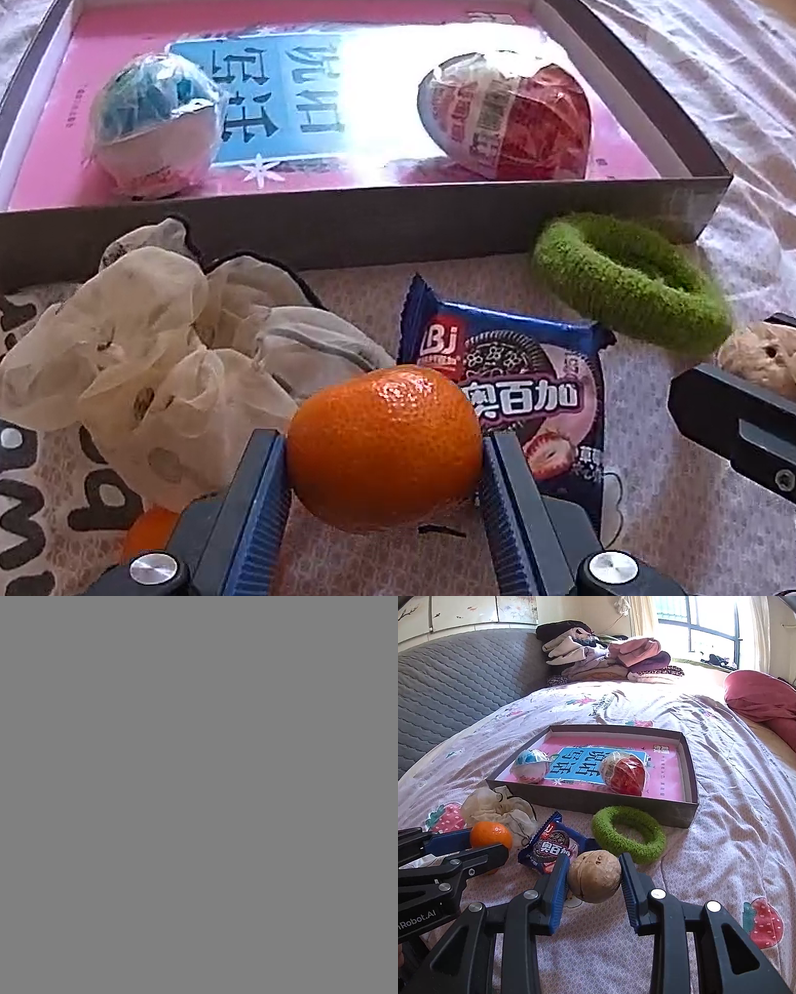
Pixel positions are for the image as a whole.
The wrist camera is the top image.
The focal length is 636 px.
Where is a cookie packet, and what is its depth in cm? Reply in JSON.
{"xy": [525, 371], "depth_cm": 17.5}
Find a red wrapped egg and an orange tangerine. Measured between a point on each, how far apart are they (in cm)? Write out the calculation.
Red wrapped egg: at (509, 120), depth ≈ 23.3 cm
Orange tangerine: at (386, 448), depth ≈ 10.5 cm
Gap in the image plane ≈ 10.1 cm
Depth gap = 23.3 - 10.5 = 12.8 cm
Distance = √(gap in the image plane² + depth gap²) = √(10.1² + 12.8²) = 16.3 cm
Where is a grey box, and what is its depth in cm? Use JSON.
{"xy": [360, 222], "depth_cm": 21.4}
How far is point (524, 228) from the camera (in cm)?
23.2
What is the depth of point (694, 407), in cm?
13.4
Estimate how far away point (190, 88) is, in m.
0.198
